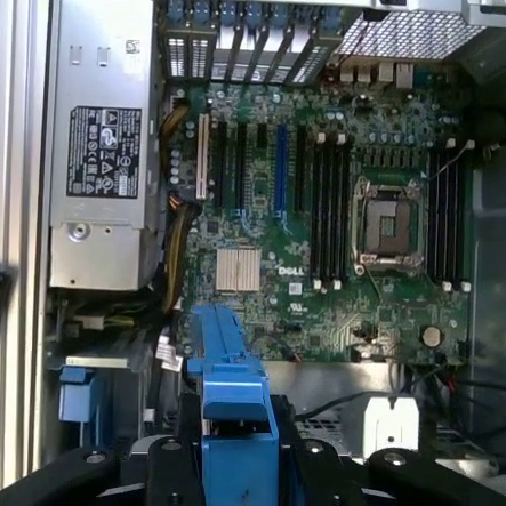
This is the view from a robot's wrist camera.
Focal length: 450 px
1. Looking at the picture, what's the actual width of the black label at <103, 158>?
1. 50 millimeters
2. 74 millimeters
1
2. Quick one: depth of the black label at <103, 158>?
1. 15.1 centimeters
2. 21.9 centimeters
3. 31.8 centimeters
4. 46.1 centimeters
3
